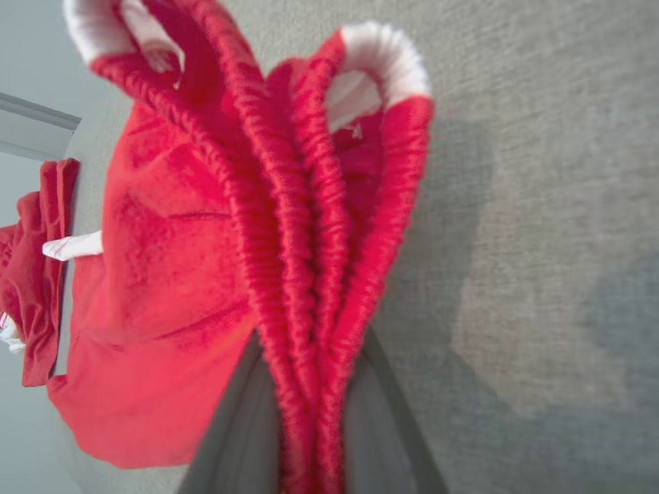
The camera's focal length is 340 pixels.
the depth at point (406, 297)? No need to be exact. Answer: 0.10 metres.
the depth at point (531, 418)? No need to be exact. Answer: 0.08 metres.
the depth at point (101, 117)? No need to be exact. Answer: 0.32 metres.
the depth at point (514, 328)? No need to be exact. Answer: 0.09 metres.
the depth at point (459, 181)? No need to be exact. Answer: 0.10 metres.
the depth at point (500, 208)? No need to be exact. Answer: 0.09 metres.
